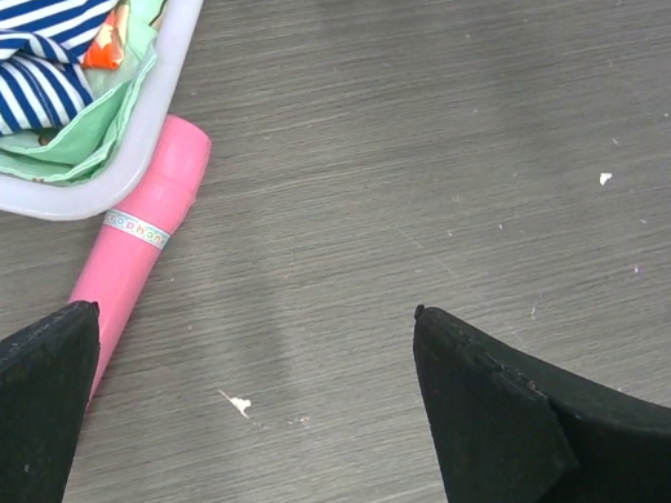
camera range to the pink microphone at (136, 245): 0.285 metres.
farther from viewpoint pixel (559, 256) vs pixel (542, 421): Pixel (559, 256).
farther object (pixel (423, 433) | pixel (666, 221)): Pixel (666, 221).
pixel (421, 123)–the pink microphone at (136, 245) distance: 0.197 metres.
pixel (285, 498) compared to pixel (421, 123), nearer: Pixel (285, 498).
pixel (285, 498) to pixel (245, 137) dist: 0.216 metres.
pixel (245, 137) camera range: 0.342 metres.
